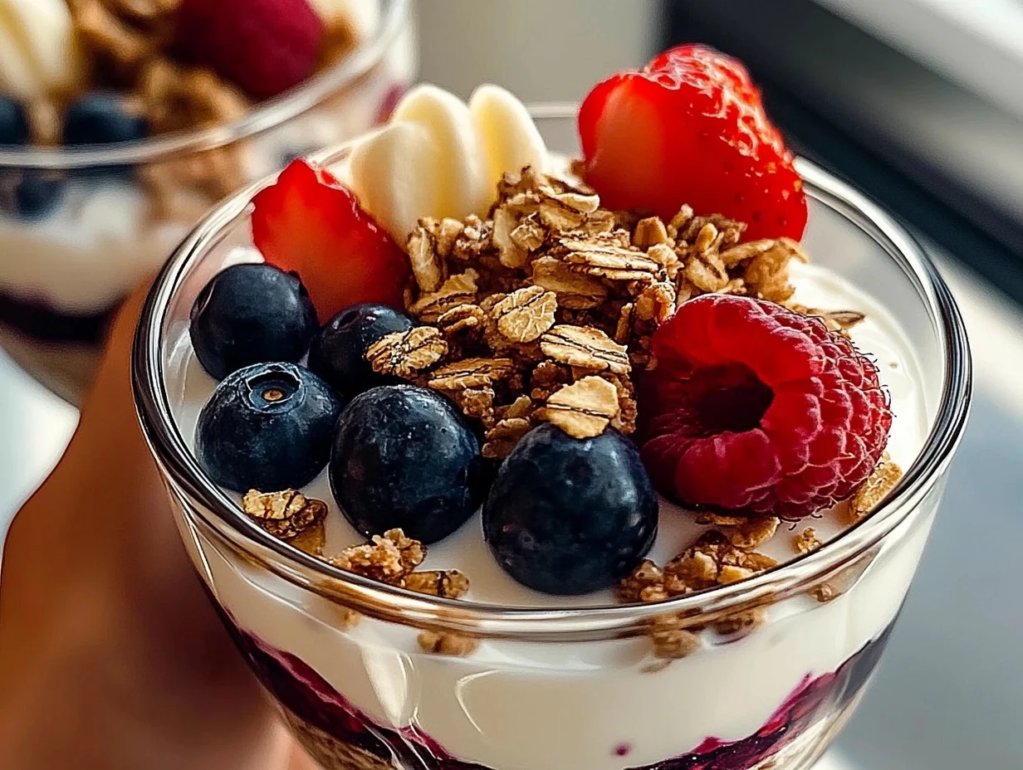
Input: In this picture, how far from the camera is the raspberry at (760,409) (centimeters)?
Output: 17.9 centimeters
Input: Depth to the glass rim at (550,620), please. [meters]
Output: 0.161 meters
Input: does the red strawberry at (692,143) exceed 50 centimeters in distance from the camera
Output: no
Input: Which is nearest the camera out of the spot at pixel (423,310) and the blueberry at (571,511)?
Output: the blueberry at (571,511)
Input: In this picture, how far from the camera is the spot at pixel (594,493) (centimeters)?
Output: 16.6 centimeters
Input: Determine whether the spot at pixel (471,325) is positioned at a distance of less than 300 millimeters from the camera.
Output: yes
